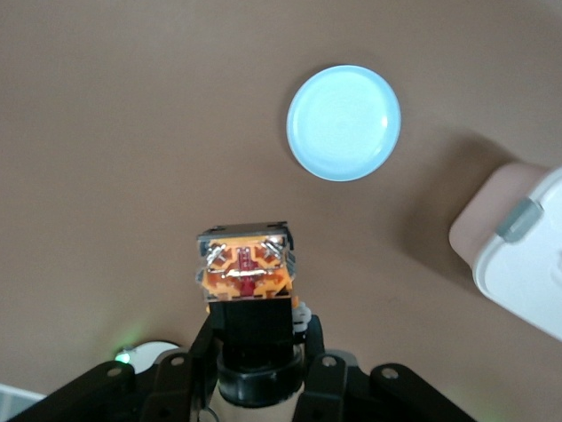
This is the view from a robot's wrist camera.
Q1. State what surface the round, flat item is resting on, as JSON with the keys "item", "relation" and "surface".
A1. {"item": "light blue round dish", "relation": "on", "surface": "plain brownish surface"}

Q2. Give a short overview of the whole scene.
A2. A black gripper reaches in from the bottom of the view, with a see-through orange and red block-like object by its jaws. A light blue round dish lies beyond it on a plain brownish surface, and a pale pink container with a white lid sits at the right. At the lower left, a white object shows a green light.

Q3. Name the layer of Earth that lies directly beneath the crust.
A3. The mantle

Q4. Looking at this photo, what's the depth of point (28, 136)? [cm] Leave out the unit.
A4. 56.0

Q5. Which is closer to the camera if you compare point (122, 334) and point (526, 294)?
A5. point (526, 294)

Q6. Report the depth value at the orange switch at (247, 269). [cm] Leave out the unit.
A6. 12.7

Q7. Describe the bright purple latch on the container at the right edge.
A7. The latch on that container is grey, not purple.

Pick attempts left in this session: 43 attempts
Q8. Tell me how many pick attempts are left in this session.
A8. There are 43 attempts left in this session.

